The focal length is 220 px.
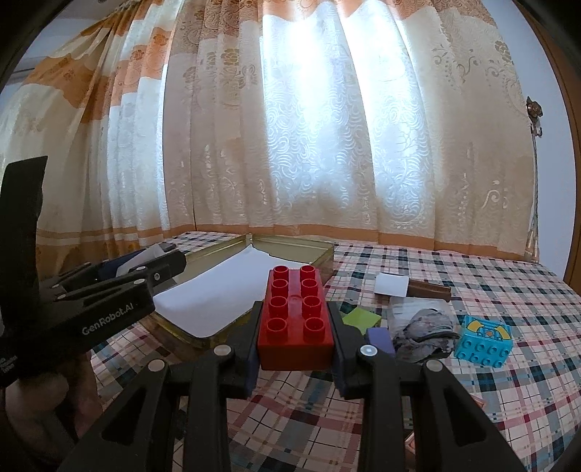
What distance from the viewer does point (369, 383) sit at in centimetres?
6.2

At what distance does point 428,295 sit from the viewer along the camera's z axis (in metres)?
0.277

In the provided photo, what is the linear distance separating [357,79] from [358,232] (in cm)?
39.0

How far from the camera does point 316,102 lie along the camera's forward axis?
48.0 centimetres

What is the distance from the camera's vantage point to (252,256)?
0.445 metres

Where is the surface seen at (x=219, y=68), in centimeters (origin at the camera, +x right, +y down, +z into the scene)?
(-23.0, -56.4, 49.5)

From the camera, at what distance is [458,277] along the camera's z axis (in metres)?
0.332

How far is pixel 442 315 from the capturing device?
0.546 feet

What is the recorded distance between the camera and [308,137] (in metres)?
0.537

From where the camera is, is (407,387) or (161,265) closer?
(407,387)

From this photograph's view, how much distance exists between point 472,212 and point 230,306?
0.554 m

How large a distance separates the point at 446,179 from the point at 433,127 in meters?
0.128

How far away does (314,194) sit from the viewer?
1.899ft

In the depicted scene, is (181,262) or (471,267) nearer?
(181,262)

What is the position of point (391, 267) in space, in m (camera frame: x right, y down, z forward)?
(0.189, 0.032, 0.400)

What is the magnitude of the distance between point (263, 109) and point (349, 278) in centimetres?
47.0

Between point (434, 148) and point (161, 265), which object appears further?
point (434, 148)
